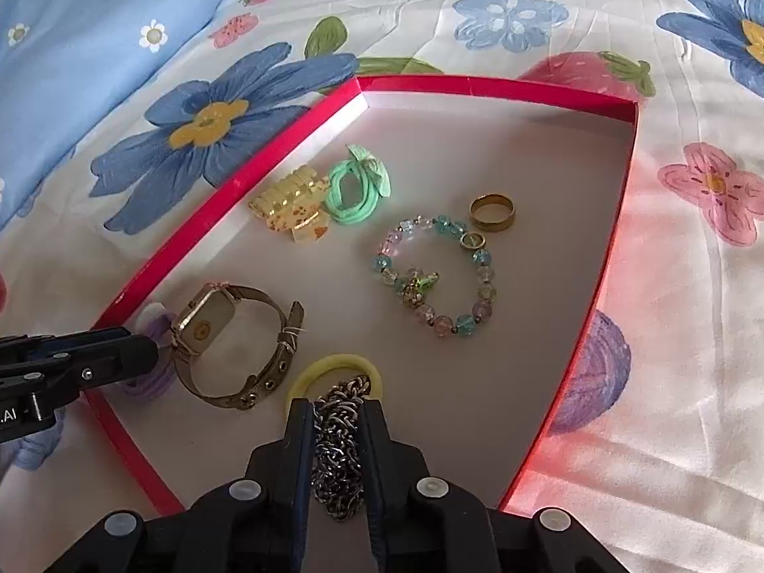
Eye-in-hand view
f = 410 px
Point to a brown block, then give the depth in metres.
There isn't a brown block in this view.
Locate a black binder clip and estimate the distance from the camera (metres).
I don't see any black binder clip in this image.
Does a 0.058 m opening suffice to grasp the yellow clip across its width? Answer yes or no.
Yes.
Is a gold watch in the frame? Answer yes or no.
Yes.
